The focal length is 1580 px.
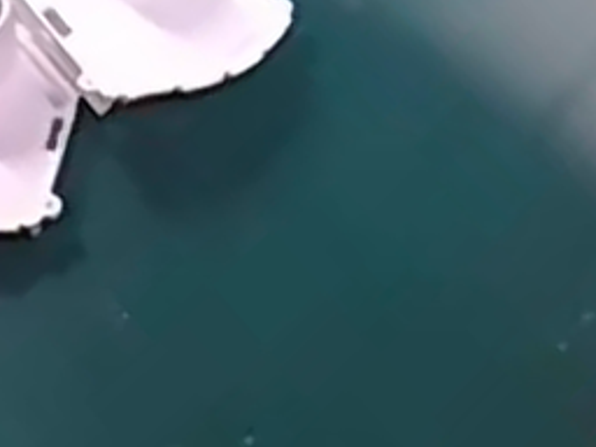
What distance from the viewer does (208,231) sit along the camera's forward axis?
16.55 inches

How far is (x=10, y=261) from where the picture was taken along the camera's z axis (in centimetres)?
41.1

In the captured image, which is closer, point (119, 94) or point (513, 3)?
point (119, 94)

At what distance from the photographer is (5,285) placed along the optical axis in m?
0.41

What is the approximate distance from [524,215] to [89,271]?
117 millimetres

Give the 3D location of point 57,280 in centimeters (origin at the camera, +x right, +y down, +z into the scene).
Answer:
(-6.2, 1.5, 41.3)

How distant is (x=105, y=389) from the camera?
0.40m

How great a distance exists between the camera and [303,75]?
43.9 centimetres

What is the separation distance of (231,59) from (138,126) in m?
0.03

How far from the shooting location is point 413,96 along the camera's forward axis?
440mm

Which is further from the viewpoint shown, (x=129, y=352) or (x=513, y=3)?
(x=513, y=3)

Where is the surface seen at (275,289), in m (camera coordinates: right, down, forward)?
(-0.006, 0.017, 0.415)

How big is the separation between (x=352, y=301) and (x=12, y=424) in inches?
3.60

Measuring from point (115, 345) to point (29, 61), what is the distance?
0.08 m

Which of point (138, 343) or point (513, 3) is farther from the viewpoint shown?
point (513, 3)

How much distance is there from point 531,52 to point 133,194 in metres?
0.12

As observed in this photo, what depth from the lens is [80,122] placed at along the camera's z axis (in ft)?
1.39

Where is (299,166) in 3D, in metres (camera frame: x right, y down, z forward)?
(0.000, -0.015, 0.428)

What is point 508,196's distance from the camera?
42.9 cm

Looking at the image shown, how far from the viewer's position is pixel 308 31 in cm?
44.6

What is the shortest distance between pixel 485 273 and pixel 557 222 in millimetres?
26
